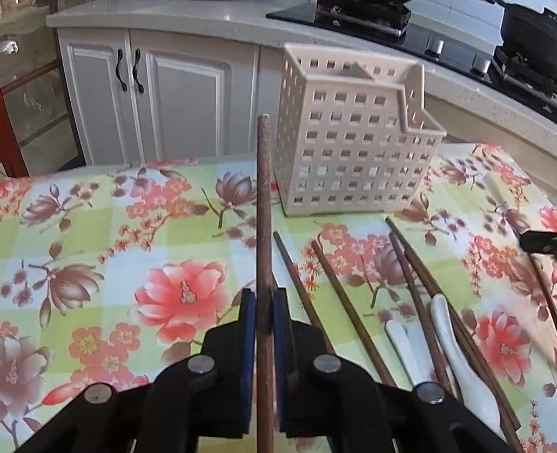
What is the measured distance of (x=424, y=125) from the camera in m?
0.30

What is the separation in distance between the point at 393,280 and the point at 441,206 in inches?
5.67

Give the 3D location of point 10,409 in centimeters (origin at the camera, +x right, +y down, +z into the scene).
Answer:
(-19.6, 13.8, 15.8)

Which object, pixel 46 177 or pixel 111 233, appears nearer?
pixel 111 233

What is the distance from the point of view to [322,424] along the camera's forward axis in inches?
2.66

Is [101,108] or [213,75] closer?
[213,75]

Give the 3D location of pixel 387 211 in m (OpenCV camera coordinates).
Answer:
(0.117, -0.016, 0.345)

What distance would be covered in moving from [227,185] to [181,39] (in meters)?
0.50

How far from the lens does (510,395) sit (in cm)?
21.0

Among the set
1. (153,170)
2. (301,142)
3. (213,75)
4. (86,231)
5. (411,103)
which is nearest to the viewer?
(301,142)

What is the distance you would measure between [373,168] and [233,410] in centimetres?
26.9

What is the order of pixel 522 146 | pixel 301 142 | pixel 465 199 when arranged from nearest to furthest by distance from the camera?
pixel 301 142 < pixel 465 199 < pixel 522 146

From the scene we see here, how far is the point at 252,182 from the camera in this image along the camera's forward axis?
1.174ft

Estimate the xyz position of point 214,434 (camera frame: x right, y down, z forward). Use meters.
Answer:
(-0.015, 0.050, 0.067)

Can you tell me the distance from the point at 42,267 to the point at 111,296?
8.2 centimetres

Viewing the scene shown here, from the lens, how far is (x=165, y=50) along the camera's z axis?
67.7 cm

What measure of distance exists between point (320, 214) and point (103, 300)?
0.716 ft

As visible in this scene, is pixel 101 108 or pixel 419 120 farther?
pixel 101 108

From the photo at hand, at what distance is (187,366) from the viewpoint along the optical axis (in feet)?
0.25

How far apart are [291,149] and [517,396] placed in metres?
0.30

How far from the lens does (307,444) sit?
185 millimetres

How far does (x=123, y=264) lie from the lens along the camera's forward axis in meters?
0.27

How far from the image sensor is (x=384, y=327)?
0.25 metres
